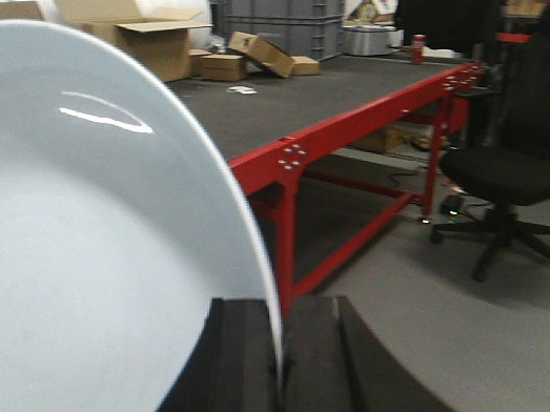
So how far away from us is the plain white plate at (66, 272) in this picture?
about 171 millimeters
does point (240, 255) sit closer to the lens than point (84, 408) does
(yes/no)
yes
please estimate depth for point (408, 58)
about 2796 millimeters
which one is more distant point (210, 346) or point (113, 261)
point (113, 261)
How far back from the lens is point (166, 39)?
about 2163 millimeters
